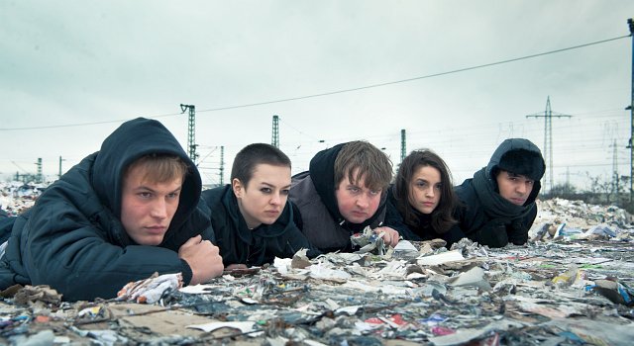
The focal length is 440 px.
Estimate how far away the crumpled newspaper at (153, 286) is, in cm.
220.9
